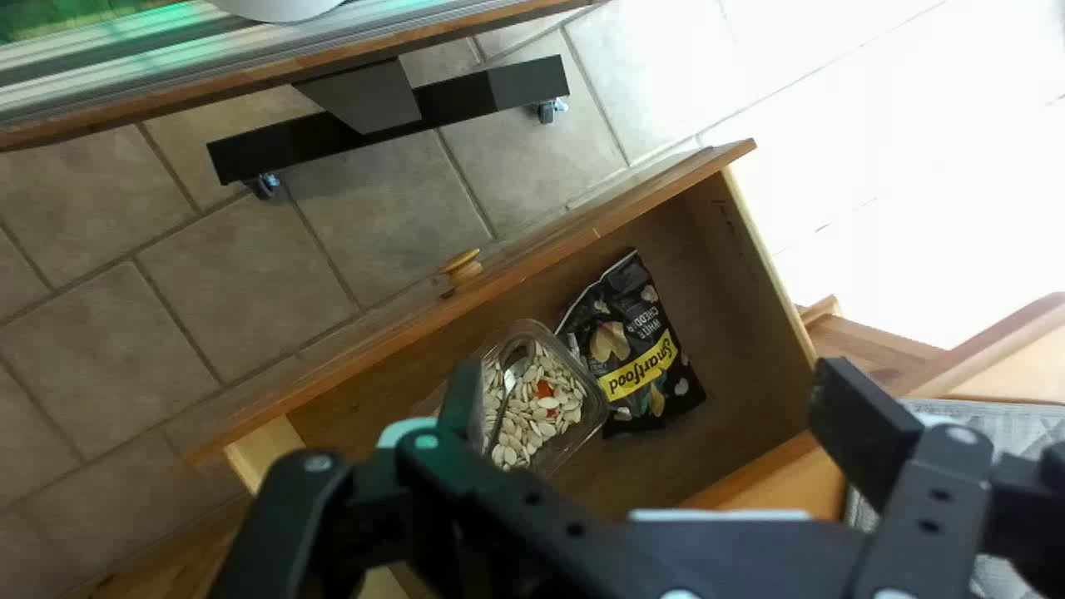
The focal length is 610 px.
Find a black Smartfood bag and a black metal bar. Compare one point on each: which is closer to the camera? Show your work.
Black Smartfood bag: pixel (616, 331), depth ≈ 60.7 cm
Black metal bar: pixel (271, 148), depth ≈ 103.7 cm
Depths: 60.7 < 103.7
Answer: black Smartfood bag
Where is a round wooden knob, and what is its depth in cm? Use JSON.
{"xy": [463, 267], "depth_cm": 55.5}
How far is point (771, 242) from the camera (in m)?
1.296
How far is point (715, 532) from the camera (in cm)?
9.4
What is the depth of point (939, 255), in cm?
135.3
